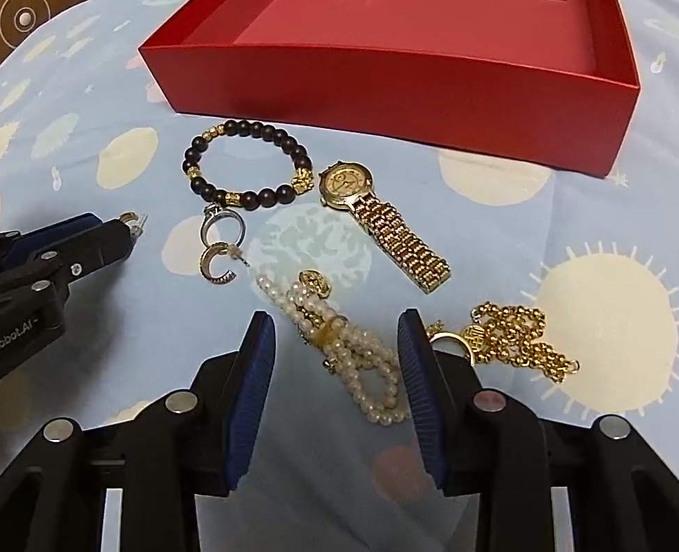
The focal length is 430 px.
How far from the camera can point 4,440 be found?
14.9 centimetres

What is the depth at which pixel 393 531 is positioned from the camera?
0.116m

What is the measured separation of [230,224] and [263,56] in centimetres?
7.6

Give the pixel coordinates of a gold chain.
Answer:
(521, 342)

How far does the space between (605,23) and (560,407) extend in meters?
0.185

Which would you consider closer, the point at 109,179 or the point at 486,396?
the point at 486,396

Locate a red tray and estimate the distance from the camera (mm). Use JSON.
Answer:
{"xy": [390, 85], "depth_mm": 157}

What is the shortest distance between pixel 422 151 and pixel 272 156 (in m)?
0.071

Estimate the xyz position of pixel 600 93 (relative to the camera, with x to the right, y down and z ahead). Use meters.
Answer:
(0.093, -0.061, 0.119)

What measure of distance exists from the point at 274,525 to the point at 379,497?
3.6 centimetres

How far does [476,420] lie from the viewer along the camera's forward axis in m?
0.070

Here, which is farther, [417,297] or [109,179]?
[109,179]

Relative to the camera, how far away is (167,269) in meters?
0.178

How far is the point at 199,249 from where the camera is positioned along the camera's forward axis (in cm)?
18.0

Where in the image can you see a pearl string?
(348,349)

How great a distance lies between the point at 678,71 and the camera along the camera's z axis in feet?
0.550

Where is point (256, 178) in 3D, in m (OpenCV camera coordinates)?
(-0.039, -0.045, 0.193)

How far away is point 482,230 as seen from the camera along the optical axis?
0.520 ft

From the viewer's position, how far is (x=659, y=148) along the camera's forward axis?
15.4 cm

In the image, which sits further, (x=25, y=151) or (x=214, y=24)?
(x=25, y=151)
